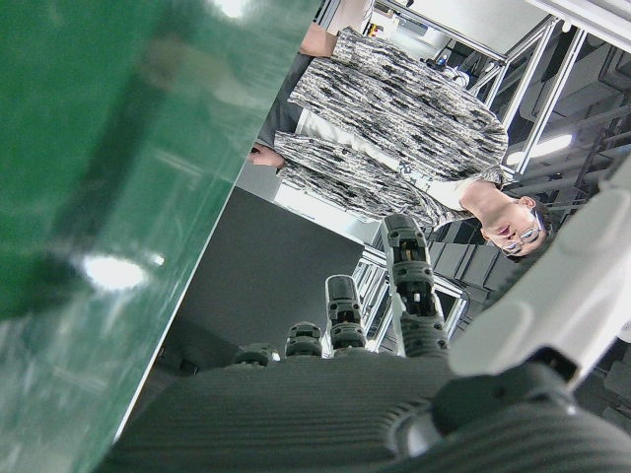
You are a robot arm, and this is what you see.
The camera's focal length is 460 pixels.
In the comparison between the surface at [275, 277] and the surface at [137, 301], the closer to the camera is the surface at [137, 301].
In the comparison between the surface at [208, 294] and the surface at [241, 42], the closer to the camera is the surface at [241, 42].
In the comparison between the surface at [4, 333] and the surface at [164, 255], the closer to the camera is the surface at [4, 333].
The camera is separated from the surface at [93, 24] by 3.0 in.
